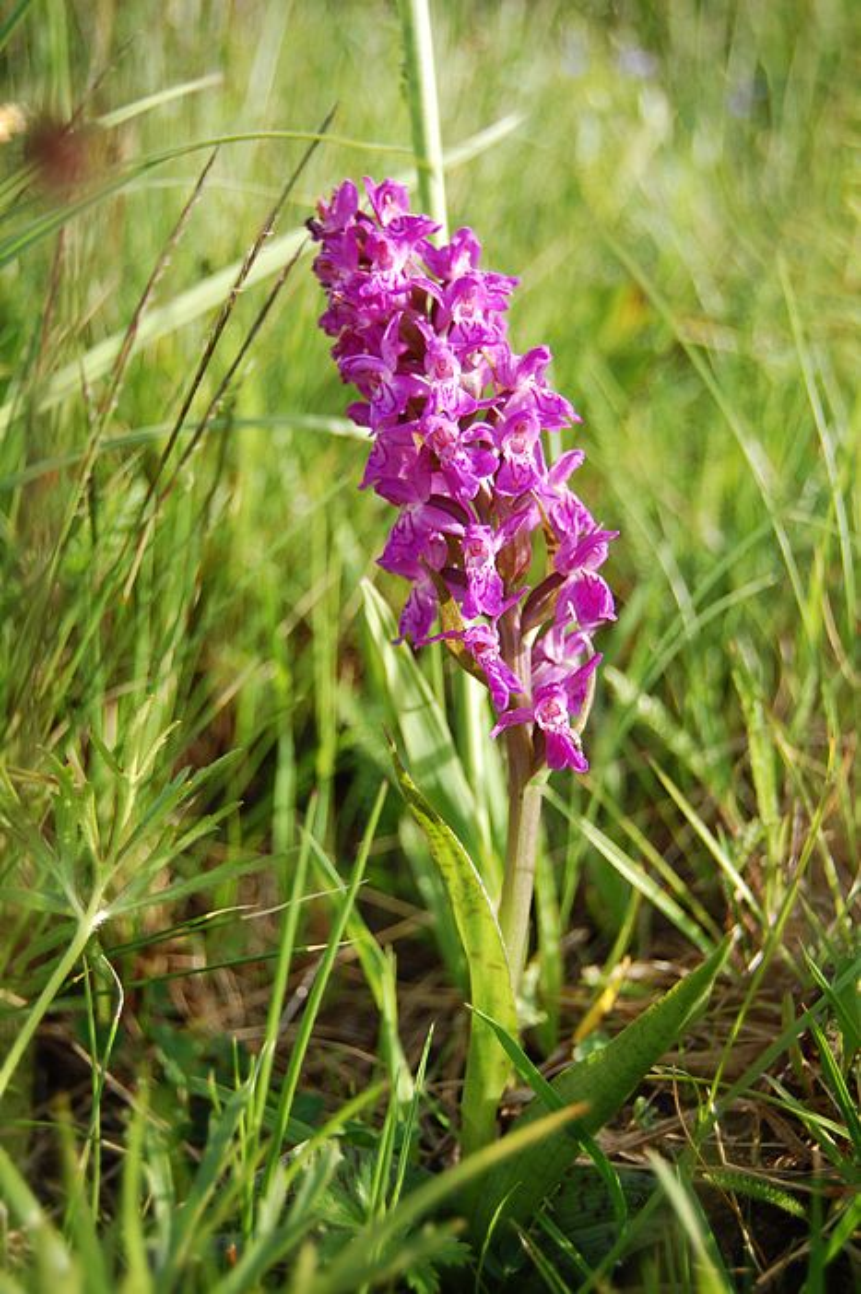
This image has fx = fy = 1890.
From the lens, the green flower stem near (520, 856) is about 10.6 inches away.
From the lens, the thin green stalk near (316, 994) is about 9.3 inches away.
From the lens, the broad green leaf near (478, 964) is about 10.4 inches away.
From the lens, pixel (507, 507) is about 10.5 inches away.
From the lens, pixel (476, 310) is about 10.2 inches away.
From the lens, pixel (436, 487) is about 10.3 inches away.
